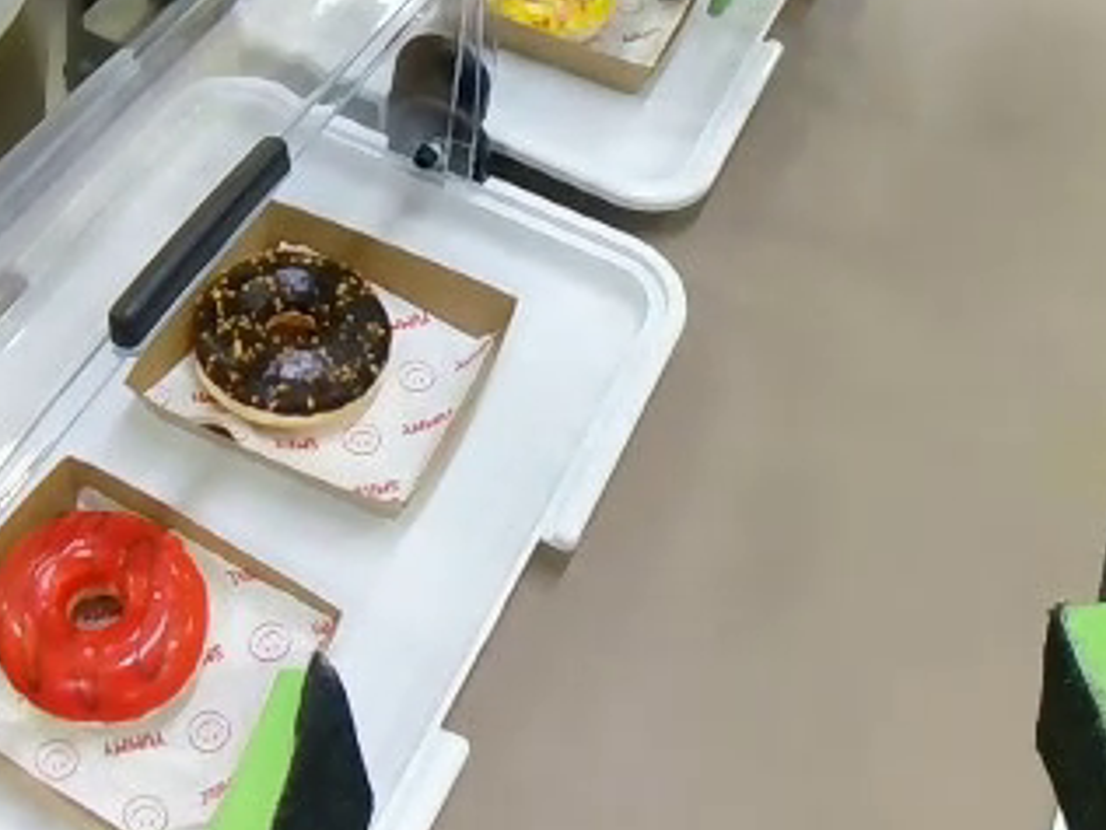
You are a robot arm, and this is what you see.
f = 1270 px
In a mirrored copy of this image, which would be further left, the red donut at (103, 597) or the chocolate donut at (288, 327)?
a. the red donut
b. the chocolate donut
b.
Which side of the frame, right or left, holds the chocolate donut at (288, 327)?
a. left
b. right
a.
